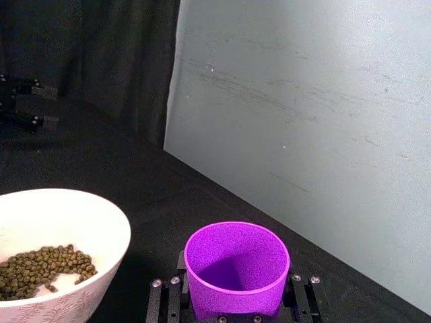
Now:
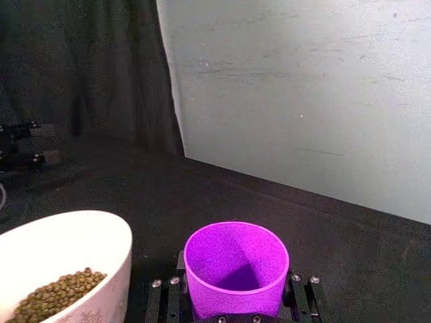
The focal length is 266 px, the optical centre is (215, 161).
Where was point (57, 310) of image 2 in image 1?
[38, 280]
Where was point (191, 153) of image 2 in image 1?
[170, 147]
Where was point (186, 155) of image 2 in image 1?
[164, 148]
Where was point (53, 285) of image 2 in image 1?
[35, 254]
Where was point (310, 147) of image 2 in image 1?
[283, 176]
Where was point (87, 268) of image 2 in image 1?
[70, 245]
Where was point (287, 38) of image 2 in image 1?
[293, 75]
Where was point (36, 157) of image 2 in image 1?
[36, 119]
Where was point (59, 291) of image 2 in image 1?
[41, 262]
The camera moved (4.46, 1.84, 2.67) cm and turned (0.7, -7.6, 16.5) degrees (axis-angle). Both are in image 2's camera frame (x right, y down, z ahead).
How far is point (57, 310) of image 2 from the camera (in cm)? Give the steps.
In image 1: (38, 280)
Lens distortion: small
With the camera's turn undone = (38, 280) rotated by (-0.7, 7.6, -16.5) degrees = (121, 314)
Parallax in x = 121 - 57 = 64 px
Pixels from centre = 121 - 215 = -94 px
Depth = (focal length * move right - pixels from centre * move ahead) / parallax = (266 * 4.46 - (-94) * 2.67) / 64 = (1186.36 - (-250.98)) / 64 = 1437.34 / 64 = 22.5 cm
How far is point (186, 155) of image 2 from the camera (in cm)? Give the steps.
In image 1: (164, 148)
Lens distortion: small
With the camera's turn undone = (164, 148) rotated by (-0.7, 7.6, -16.5) degrees = (198, 161)
Parallax in x = 198 - 186 = 12 px
Pixels from centre = 198 - 215 = -17 px
Depth = (focal length * move right - pixels from centre * move ahead) / parallax = (266 * 4.46 - (-17) * 2.67) / 12 = (1186.36 - (-45.39)) / 12 = 1231.75 / 12 = 102.6 cm
